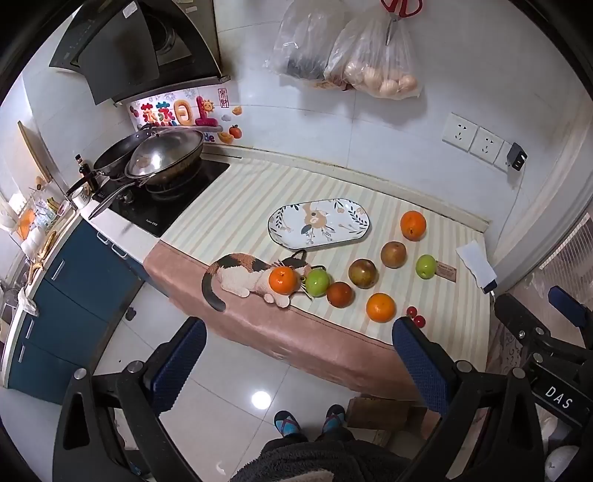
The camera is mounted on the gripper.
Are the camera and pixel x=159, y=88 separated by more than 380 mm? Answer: yes
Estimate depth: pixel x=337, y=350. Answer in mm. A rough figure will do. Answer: about 435 mm
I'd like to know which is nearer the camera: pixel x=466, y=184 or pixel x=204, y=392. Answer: pixel x=466, y=184
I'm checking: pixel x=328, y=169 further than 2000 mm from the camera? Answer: no
